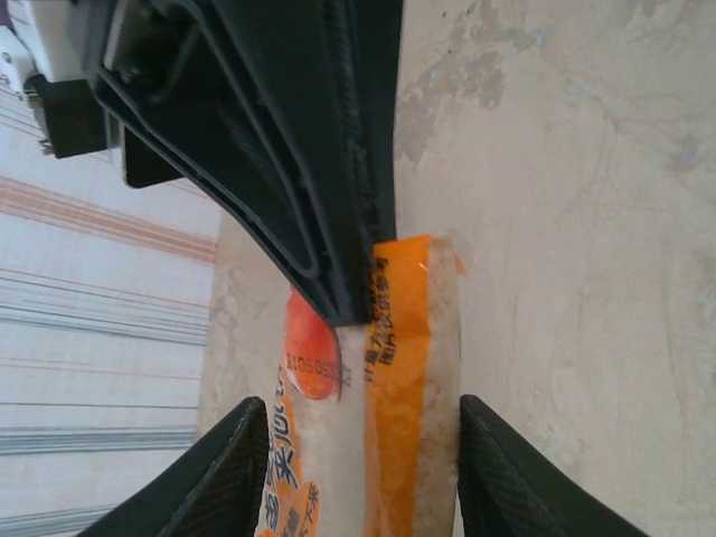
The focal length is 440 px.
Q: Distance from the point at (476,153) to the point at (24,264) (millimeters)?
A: 508 mm.
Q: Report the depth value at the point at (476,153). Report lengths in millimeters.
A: 371 mm.
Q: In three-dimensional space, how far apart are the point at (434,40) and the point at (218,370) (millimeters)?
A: 476 mm.
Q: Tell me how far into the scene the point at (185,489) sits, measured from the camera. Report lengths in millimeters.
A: 62 mm.
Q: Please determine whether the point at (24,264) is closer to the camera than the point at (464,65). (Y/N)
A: N.
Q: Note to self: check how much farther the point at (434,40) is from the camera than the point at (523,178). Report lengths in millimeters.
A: 107 mm.
